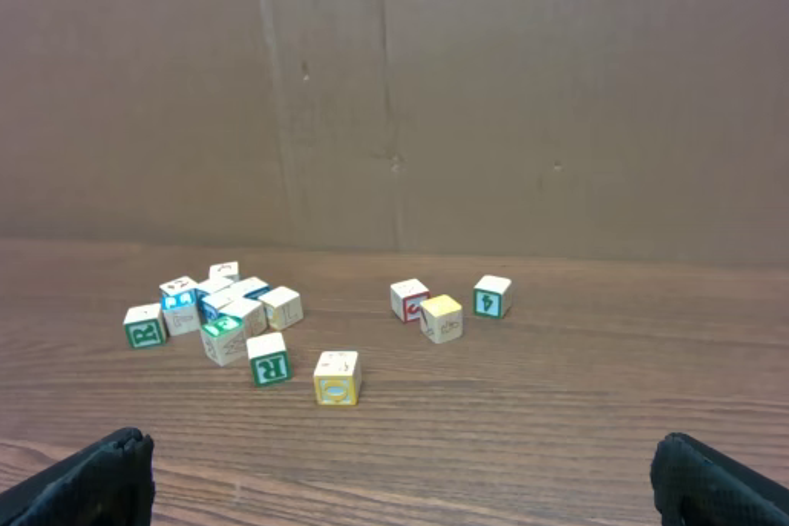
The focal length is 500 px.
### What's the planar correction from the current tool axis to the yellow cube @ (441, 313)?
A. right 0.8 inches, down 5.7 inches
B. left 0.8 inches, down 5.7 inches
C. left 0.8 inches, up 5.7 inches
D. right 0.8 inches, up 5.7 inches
A. right 0.8 inches, down 5.7 inches

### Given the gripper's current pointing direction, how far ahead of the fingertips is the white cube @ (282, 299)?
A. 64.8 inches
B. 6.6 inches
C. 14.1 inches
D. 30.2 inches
C. 14.1 inches

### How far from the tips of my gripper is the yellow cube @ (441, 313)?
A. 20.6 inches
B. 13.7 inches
B. 13.7 inches

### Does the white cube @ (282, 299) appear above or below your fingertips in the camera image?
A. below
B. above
B. above

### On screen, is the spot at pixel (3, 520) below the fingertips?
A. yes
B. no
A. yes

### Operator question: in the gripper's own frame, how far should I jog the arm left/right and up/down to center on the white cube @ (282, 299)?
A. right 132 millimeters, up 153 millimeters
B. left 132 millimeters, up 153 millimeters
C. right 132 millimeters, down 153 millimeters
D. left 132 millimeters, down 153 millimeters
D. left 132 millimeters, down 153 millimeters

